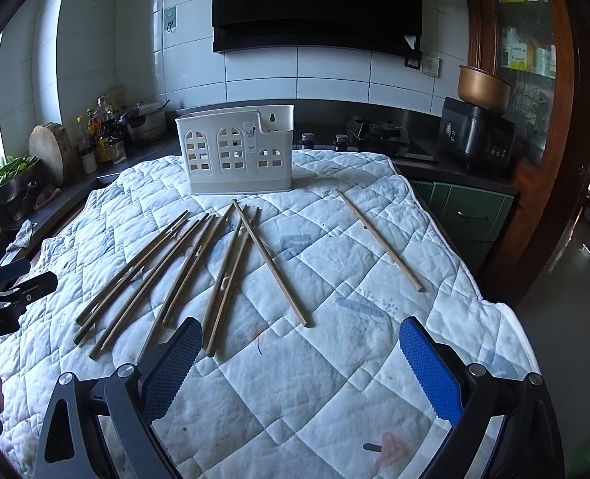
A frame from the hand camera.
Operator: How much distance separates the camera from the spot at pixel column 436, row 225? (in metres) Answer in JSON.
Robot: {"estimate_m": 0.341}
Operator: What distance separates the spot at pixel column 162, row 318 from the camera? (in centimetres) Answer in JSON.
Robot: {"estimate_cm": 20.1}
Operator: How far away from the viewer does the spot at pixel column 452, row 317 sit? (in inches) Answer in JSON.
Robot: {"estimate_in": 7.8}
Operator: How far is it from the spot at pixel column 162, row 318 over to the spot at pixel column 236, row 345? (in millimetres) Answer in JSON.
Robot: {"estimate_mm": 79}
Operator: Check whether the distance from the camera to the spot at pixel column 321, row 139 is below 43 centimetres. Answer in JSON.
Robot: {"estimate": false}
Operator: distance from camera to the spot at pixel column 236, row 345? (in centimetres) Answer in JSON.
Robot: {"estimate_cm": 19.1}
